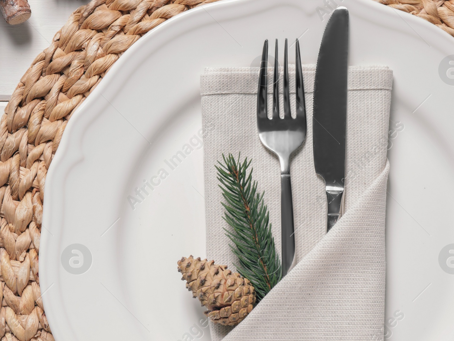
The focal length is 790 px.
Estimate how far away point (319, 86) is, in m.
0.419
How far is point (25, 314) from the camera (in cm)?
44.6
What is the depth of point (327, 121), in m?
0.418
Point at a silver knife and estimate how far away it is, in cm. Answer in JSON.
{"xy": [331, 111], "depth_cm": 41.7}
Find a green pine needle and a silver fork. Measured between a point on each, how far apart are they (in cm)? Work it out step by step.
Green pine needle: pixel (249, 225), depth: about 41.1 cm
Silver fork: pixel (282, 137), depth: about 42.1 cm
Offset in the image plane: about 5.0 cm
Depth offset = 42.1 - 41.1 = 1.0 cm
Straight-line distance = sqrt(offset in the image plane^2 + depth offset^2) = sqrt(5.0^2 + 1.0^2) = 5.1 cm
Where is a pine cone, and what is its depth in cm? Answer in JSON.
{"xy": [218, 290], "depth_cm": 40.0}
